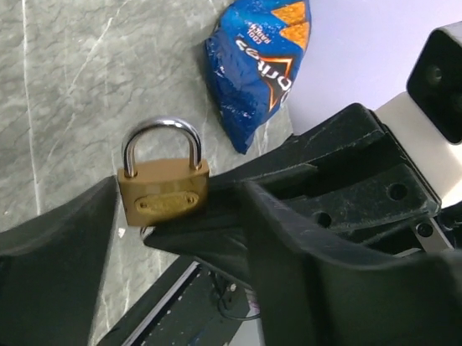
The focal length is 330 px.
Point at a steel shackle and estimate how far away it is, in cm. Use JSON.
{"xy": [163, 121], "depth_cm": 11.9}
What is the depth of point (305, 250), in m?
0.071
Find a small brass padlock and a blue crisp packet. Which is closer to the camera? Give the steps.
Small brass padlock: at (161, 190), depth ≈ 13.3 cm
Blue crisp packet: at (256, 46), depth ≈ 47.7 cm
Comparison: 13.3 < 47.7
Closer to the camera: small brass padlock
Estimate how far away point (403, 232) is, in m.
0.150
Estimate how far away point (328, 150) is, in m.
0.160
